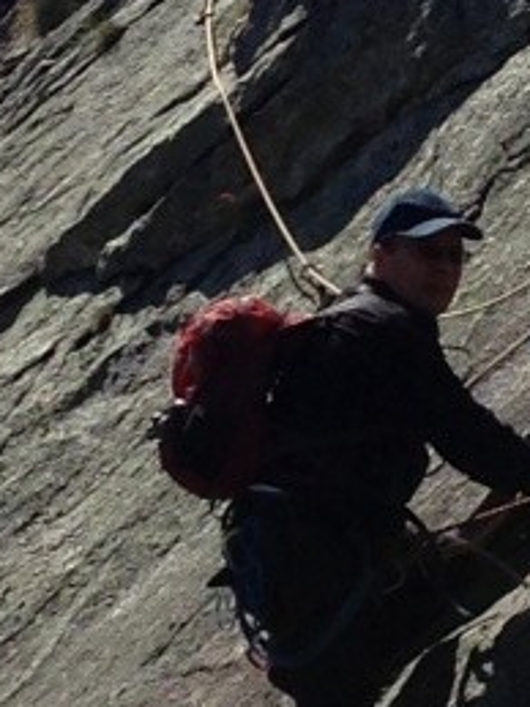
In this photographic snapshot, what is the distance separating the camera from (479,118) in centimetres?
1228

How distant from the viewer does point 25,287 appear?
1413cm

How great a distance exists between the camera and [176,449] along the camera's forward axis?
27.9 feet

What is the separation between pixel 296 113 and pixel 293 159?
30 cm

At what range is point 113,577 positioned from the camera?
11203 millimetres

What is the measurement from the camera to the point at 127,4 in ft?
54.6

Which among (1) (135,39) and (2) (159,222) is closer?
(2) (159,222)

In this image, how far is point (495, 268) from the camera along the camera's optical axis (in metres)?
11.1

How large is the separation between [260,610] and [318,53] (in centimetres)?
573

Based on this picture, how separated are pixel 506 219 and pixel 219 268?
2.12 meters

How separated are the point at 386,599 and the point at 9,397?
15.8 feet

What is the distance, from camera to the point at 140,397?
12.5 meters

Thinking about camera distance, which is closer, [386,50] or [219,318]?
[219,318]

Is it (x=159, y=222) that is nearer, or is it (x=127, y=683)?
(x=127, y=683)

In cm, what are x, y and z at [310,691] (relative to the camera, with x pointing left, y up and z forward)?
(-15, -110, 845)

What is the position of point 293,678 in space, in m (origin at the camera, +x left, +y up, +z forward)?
(-0.09, -1.06, 8.48)

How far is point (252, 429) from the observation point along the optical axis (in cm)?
846

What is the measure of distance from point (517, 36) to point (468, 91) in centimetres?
36

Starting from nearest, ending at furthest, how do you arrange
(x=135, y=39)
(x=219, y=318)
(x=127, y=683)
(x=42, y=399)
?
1. (x=219, y=318)
2. (x=127, y=683)
3. (x=42, y=399)
4. (x=135, y=39)

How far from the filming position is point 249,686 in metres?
9.77

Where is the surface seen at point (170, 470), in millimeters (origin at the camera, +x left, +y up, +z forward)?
(308, -384, 8544)

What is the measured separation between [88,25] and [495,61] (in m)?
4.99

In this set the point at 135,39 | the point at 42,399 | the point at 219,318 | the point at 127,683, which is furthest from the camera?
the point at 135,39
